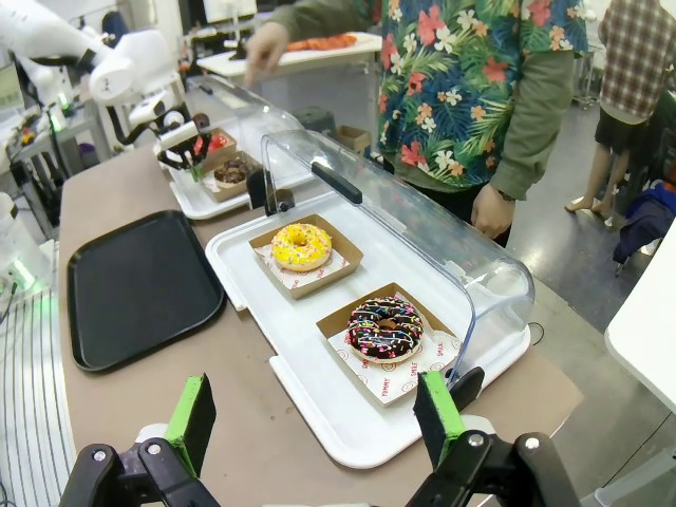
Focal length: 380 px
Which one is deeper in the image, pixel 607,175 or pixel 436,219?

pixel 607,175

Does pixel 34,284 or pixel 294,372 sit farther from the camera?

pixel 34,284

How far is pixel 568,42 from me, looking through this camera? (in centimeters)

44.9 centimetres

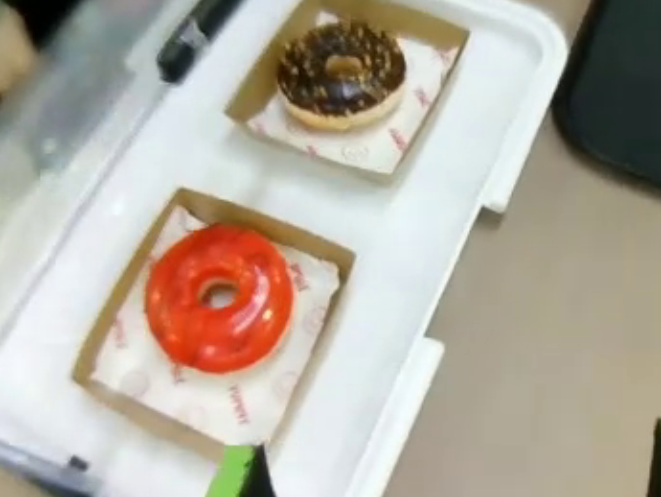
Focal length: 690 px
Which one is deeper in the image, pixel 167,467 or pixel 37,162?

pixel 167,467

Does pixel 468,425 or pixel 631,150 sit farther from the camera?

pixel 631,150

How far is pixel 531,329 from me, looking through this camera? (in centimeters)

42.4 centimetres

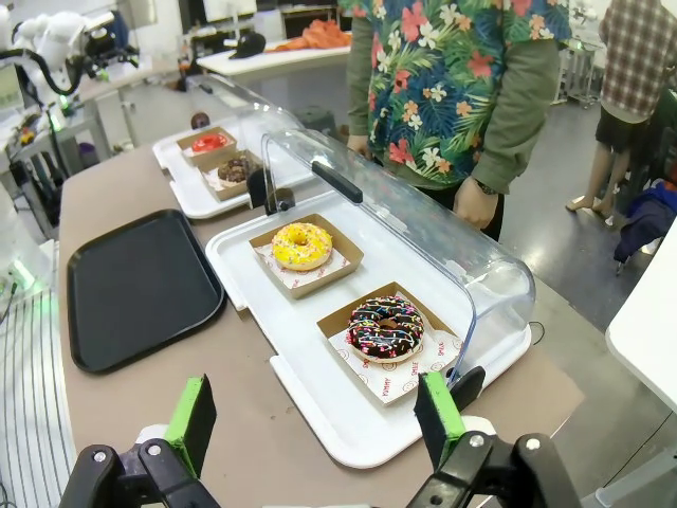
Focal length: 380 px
Which one is deeper in the image, pixel 438,300 or pixel 266,465?

pixel 438,300

Does pixel 53,448 or pixel 593,373 sit farther from the camera?

pixel 593,373

How far is pixel 516,157 from me, looking through this camera? (in centimeters)

62.3 centimetres

